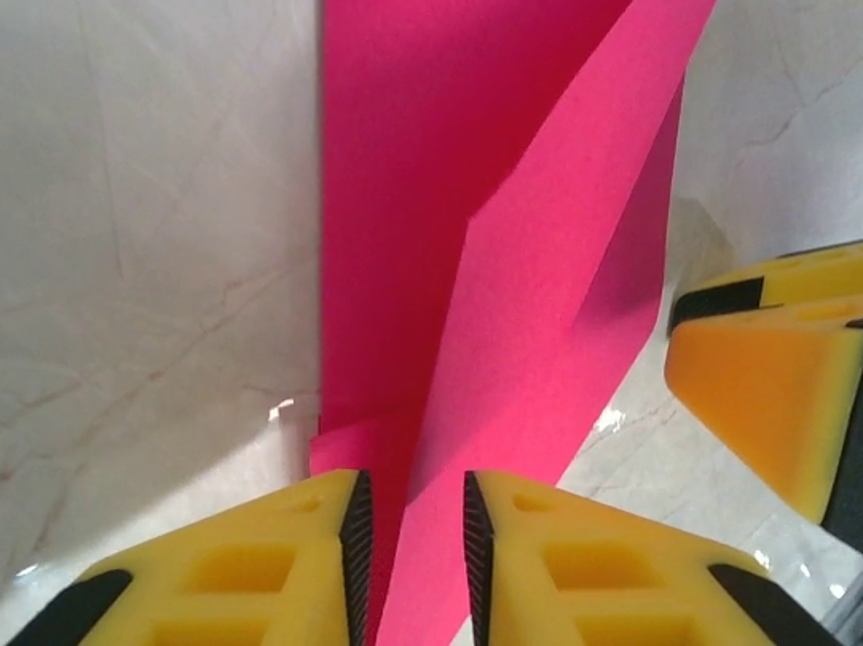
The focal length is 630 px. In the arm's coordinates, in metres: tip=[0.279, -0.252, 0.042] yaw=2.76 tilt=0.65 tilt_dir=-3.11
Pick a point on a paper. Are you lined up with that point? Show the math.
Paper: at (514, 23)
Where the gripper would land if it went straight down: (342, 441)
Gap right in the image ≈ 0.037 m
Gap up in the image ≈ 0.073 m
Image right, in the arm's axes = (cos(yaw), sin(yaw)) = (cos(2.76), sin(2.76)) = (-0.928, 0.372)
Image up, in the arm's axes = (-sin(yaw), cos(yaw)) = (-0.372, -0.928)
Move = gap right × image right + gap up × image up = 0.037 × (-0.928, 0.372) + 0.073 × (-0.372, -0.928) = (-0.061, -0.054) m
Target = tip + move = (0.279, -0.252) + (-0.061, -0.054) = (0.218, -0.306) m
Length of the move = √((-0.061)² + (-0.054)²) = 0.081 m
Lined up (within 0.02 m)? 0.081 ≥ 0.02, so no
